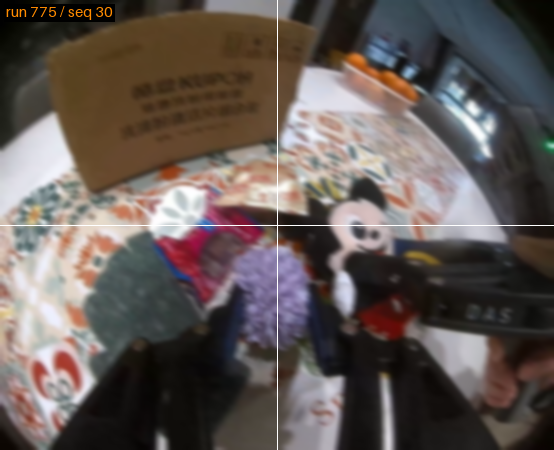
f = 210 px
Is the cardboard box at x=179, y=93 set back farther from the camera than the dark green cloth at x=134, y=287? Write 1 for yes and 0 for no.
1

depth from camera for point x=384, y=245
around 132 mm

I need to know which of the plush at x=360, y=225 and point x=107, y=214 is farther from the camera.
point x=107, y=214

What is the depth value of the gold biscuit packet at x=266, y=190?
around 148 mm

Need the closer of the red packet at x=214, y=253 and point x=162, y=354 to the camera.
point x=162, y=354

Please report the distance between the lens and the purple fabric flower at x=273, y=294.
around 100 mm

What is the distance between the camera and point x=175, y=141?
around 172 mm

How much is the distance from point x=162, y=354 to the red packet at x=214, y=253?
around 88 mm

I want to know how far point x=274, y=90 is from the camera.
around 179 mm

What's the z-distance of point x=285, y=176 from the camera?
around 158 mm

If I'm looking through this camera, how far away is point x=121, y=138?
around 132 mm

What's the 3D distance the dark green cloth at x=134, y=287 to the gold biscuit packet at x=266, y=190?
around 107 mm

